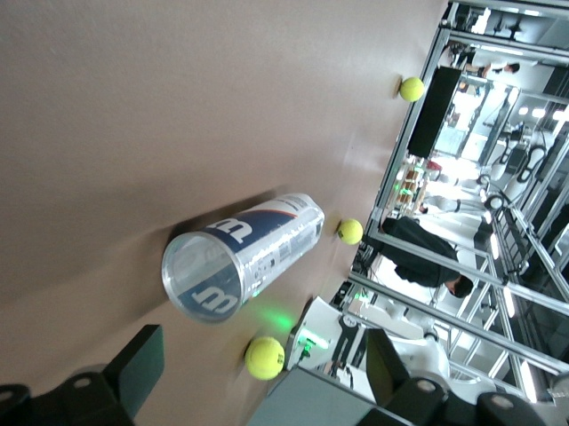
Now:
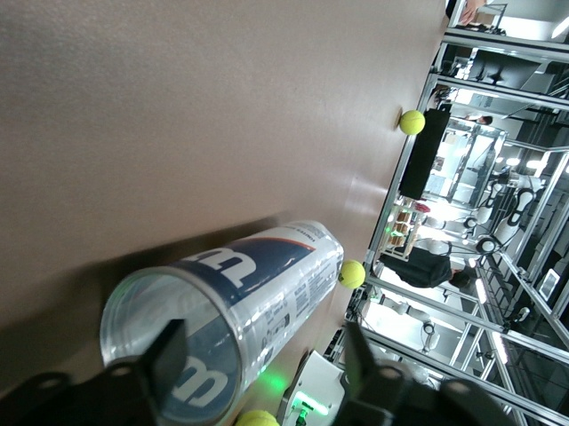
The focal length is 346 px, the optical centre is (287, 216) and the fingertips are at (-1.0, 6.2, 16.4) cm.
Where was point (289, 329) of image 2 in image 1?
[275, 269]
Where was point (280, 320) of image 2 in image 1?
[267, 262]
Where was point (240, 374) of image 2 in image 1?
[241, 294]
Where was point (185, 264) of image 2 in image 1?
[208, 229]
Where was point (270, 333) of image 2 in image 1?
[260, 269]
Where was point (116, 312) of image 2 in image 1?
[169, 258]
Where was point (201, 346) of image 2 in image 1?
[220, 280]
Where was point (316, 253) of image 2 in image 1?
[297, 219]
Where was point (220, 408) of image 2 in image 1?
[230, 312]
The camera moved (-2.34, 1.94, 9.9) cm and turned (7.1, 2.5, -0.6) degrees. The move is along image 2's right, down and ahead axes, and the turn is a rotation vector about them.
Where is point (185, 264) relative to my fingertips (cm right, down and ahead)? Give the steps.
Same point in image 1: (208, 229)
Lens distortion: small
Corrected for the turn = (208, 229) rotated by (-7.1, -2.5, 0.6) degrees = (190, 272)
Parallax in y = 272 − 264 = 8 px, too small to triangulate
Estimated depth ≈ 16.6 cm
Right of the camera = (x − centre x) × depth / focal length = (185 − 287) × 16.6 / 346 = -4.9 cm
Down from the camera = (y − centre y) × depth / focal length = (264 − 216) × 16.6 / 346 = 2.3 cm
From the fingertips = (right, down, depth) − fingertips = (-4.9, 2.3, 16.6) − (-1.0, 6.2, 16.4) = (-3.9, -3.9, 0.2) cm
Between the fingers? no
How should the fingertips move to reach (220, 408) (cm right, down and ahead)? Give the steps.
Same point in image 1: (230, 312)
Lens distortion: small
Corrected for the turn = (230, 312) rotated by (-7.1, -2.5, 0.6) degrees = (210, 360)
Parallax in y = 360 − 408 = -48 px
Pixels from centre = 360 − 216 = 144 px
Depth = (focal length × move down − pixels from centre × move ahead) / parallax = (346 × 1.94 − 144 × 9.9) / (-48) = (671.24 − 1425.6) / (-48) = -754.36 / (-48) = 15.7 cm
Right of the camera = (x − centre x) × depth / focal length = (220 − 287) × 15.7 / 346 = -3.0 cm
Down from the camera = (y − centre y) × depth / focal length = (408 − 216) × 15.7 / 346 = 8.7 cm
From the fingertips = (right, down, depth) − fingertips = (-3.0, 8.7, 15.7) − (-1.0, 6.2, 16.4) = (-2.0, 2.5, -0.7) cm
Between the fingers? no
